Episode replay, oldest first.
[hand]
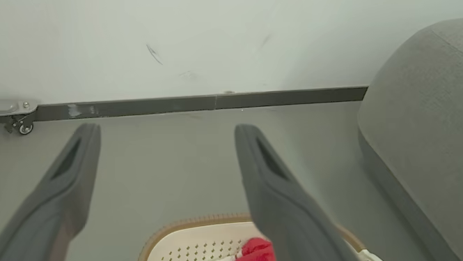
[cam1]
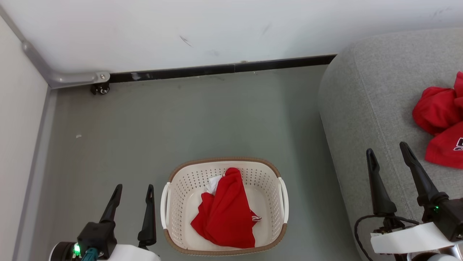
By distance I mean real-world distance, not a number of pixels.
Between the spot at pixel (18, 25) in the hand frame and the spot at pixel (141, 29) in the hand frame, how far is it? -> roughly 10.6 inches
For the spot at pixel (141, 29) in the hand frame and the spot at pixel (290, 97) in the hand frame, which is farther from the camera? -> the spot at pixel (290, 97) in the hand frame
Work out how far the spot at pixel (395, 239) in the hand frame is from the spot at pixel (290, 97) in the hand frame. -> roughly 16.8 inches
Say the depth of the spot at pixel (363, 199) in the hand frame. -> roughly 30.4 inches
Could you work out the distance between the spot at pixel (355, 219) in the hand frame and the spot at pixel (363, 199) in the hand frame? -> roughly 2.4 inches
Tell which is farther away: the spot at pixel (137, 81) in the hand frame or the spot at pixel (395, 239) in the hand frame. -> the spot at pixel (137, 81) in the hand frame
